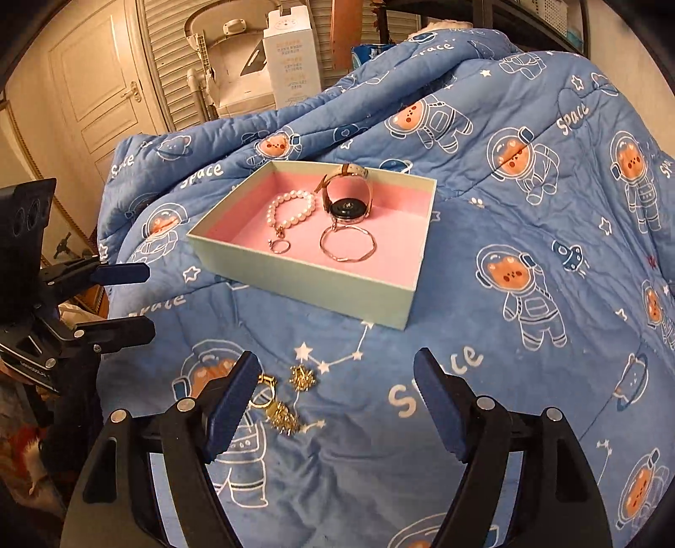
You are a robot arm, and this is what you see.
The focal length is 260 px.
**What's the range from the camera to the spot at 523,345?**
Around 6.2 in.

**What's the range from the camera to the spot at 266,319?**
Around 7.8 in.

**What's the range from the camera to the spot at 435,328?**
Around 7.1 in.

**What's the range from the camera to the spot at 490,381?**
Around 5.8 in.

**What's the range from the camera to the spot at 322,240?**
Around 10.0 in.

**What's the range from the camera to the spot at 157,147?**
Around 10.9 in.

